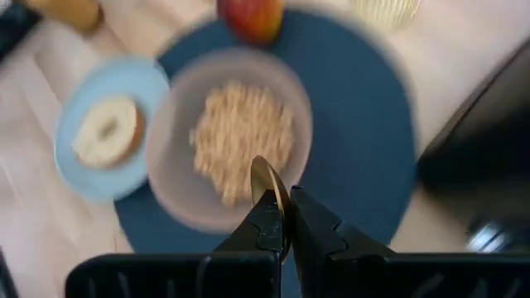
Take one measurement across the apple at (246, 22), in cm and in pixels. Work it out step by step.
Real size ≈ 6.1 cm
Edges: (226, 22), (281, 22)
Size in pixels = 281 - 226 = 55 px
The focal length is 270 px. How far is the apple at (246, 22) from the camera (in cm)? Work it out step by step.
Distance = focal length × real size / size in pixels = 270 × 6.1 / 55 = 29.9 cm
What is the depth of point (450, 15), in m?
0.297
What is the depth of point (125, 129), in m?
0.348
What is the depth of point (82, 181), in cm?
35.7
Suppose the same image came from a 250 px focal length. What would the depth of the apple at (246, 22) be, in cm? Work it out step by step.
Distance = focal length × real size / size in pixels = 250 × 6.1 / 55 = 27.7 cm
